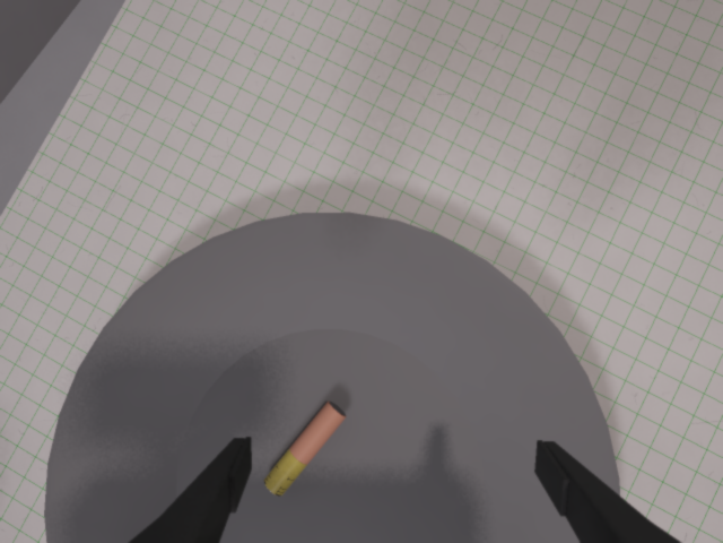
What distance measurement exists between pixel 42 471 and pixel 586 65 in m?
0.319

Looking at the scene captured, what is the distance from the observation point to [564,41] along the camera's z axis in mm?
242

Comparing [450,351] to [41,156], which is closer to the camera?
[450,351]

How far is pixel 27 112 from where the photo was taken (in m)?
0.260

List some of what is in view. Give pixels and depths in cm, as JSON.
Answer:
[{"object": "battery", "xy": [304, 448], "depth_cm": 21.6}, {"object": "plate", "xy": [302, 343], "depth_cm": 23.1}]

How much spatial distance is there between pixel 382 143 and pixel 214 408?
146 millimetres

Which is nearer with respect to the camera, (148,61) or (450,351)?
(450,351)

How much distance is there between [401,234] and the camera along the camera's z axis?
0.717 feet

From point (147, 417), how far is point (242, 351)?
1.99 inches

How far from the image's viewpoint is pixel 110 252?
246 millimetres

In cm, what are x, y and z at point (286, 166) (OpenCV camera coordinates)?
(-3.6, -5.0, 24.5)

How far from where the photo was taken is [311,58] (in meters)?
0.250

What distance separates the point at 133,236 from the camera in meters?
0.246

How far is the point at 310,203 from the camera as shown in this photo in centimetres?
24.2

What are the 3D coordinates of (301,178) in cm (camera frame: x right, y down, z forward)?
(-2.9, -4.5, 24.4)

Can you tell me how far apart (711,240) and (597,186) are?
0.181 feet

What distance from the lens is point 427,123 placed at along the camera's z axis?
242mm
